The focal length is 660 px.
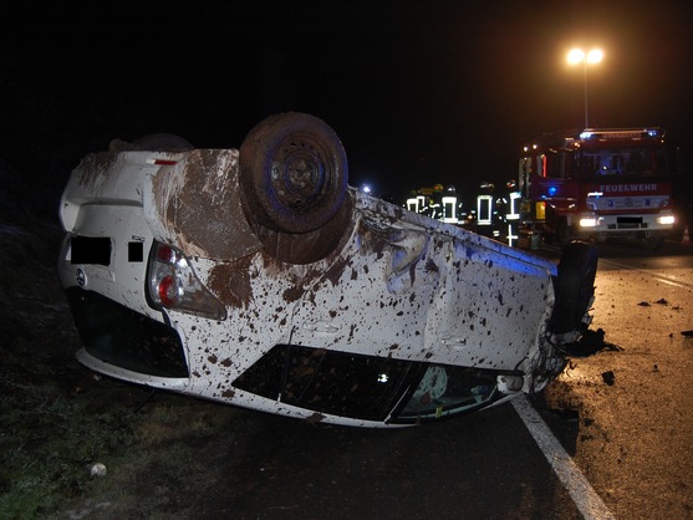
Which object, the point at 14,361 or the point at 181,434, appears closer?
the point at 181,434

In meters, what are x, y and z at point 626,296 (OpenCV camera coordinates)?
(3.81, 0.50, 9.06)

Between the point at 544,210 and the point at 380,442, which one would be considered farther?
the point at 544,210

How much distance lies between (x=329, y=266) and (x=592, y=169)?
13785mm

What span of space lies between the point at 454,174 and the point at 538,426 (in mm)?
56909

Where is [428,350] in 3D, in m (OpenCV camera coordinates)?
(0.46, 0.51, 3.74)

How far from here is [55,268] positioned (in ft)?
25.9

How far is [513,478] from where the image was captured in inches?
140

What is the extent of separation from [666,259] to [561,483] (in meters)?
11.6

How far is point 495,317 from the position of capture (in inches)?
161

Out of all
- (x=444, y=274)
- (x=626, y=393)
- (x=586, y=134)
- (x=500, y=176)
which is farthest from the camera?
(x=500, y=176)

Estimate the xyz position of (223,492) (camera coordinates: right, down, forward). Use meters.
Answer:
(-0.65, 1.22, 3.47)

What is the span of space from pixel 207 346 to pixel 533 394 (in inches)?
112

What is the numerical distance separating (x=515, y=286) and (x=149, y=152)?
2386mm

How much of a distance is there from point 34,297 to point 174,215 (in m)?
4.63

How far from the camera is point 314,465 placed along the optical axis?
3.78m

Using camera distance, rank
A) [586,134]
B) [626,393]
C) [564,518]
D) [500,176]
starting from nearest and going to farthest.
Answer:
[564,518] < [626,393] < [586,134] < [500,176]

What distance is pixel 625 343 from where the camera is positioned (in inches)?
252

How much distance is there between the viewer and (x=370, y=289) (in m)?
3.44

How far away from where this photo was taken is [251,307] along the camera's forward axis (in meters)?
3.08

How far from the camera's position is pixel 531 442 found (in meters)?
4.06

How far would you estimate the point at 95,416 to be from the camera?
4.35m

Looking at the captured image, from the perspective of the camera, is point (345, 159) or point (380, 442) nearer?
point (345, 159)
